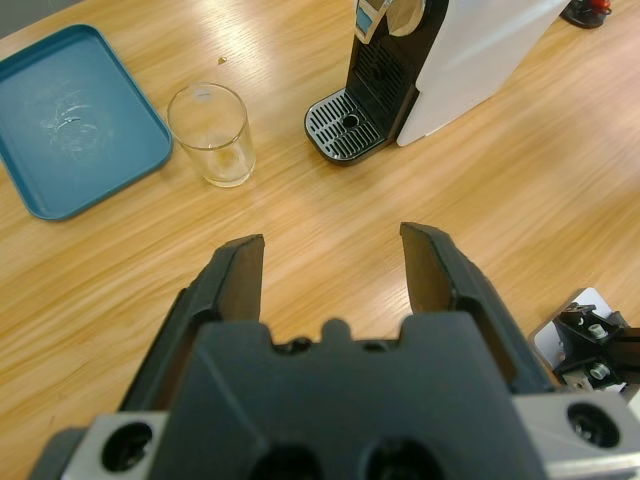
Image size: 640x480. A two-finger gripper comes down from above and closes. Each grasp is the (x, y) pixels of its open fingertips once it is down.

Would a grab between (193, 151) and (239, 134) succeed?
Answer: No

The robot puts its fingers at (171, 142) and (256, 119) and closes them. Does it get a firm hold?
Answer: Yes

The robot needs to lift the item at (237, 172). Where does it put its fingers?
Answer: [[169, 142], [255, 114]]

